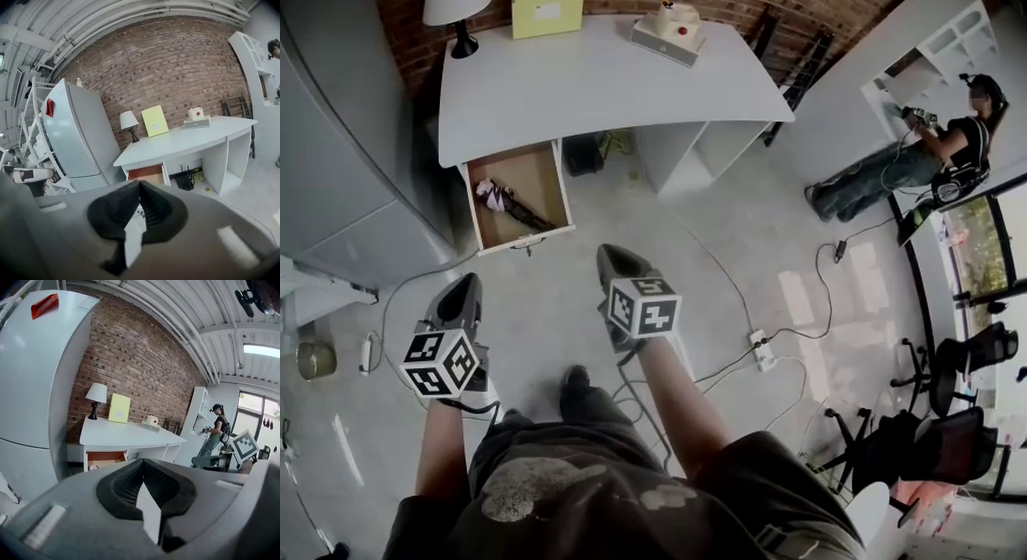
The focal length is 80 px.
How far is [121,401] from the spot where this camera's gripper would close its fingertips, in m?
0.94

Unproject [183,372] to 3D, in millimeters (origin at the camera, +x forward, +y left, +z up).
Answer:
(1549, -976, 1061)

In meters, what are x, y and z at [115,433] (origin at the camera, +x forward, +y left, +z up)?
(0.663, 0.201, -0.111)

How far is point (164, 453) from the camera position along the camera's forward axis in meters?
0.93

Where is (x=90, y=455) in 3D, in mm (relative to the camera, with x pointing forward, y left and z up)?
(512, 347, -249)

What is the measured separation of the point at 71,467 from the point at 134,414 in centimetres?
115.8

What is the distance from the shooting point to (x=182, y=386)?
1642 mm

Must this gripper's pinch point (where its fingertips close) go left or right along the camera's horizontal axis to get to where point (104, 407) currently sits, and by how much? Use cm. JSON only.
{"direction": "left", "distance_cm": 44.2}

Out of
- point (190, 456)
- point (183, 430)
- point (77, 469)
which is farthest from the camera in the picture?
point (183, 430)

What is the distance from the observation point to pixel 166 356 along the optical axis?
3.917 ft

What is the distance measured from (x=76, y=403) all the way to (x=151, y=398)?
40.66 inches

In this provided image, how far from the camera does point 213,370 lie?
1.68 metres

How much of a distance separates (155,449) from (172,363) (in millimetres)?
1537

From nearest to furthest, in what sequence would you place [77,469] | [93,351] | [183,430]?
[93,351] < [77,469] < [183,430]

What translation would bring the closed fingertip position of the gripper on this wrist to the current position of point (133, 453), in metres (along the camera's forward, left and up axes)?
(1.193, 0.118, -0.504)

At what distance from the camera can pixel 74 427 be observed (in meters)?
0.83

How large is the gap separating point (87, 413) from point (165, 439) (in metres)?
0.96

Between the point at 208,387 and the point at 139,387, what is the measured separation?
314.9cm

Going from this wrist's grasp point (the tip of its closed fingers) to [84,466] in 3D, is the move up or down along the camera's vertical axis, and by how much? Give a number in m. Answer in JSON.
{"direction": "down", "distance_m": 0.268}

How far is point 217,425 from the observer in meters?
1.21

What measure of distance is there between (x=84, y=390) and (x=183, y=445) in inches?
86.24

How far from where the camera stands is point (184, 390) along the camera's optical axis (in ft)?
5.62

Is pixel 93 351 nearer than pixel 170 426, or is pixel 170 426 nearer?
pixel 93 351

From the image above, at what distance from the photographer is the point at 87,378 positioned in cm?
76.0

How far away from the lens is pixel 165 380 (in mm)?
1338

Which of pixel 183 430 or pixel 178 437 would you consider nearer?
pixel 178 437

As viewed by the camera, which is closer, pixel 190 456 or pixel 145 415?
pixel 145 415
